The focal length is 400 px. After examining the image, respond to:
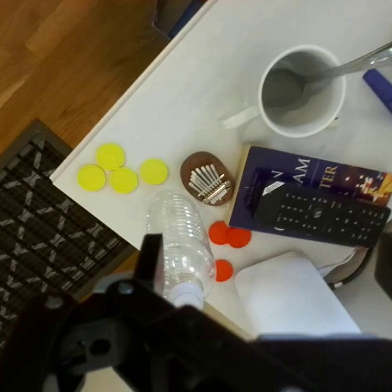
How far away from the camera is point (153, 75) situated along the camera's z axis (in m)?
0.437

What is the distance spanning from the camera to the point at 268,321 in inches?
16.64

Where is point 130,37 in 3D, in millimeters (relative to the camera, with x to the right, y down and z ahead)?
(-164, -398, 1005)

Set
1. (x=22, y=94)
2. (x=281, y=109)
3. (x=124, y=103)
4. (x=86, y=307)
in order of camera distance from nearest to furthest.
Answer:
(x=86, y=307)
(x=281, y=109)
(x=124, y=103)
(x=22, y=94)

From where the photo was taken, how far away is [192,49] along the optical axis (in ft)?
1.412

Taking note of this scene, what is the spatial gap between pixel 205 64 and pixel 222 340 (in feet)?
1.289

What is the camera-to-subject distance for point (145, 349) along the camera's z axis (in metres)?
0.101

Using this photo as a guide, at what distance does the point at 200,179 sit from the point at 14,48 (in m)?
0.783

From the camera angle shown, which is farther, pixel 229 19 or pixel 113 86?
pixel 113 86

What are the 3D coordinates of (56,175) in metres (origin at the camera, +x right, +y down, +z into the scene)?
(-0.164, -0.024, 0.472)

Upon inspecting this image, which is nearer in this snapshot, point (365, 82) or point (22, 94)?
point (365, 82)

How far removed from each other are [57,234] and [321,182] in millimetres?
965

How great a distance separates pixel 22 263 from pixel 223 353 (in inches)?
51.99

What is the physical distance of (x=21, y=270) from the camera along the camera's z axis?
1.275 m

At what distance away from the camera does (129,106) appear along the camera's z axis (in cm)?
44.7

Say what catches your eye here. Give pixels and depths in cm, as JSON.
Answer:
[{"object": "remote", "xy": [322, 215], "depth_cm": 46.1}, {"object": "thumb piano", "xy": [205, 177], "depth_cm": 46.2}, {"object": "bottle", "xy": [180, 234], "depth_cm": 37.3}]

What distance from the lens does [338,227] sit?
46.9 centimetres

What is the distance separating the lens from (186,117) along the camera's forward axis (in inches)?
17.96
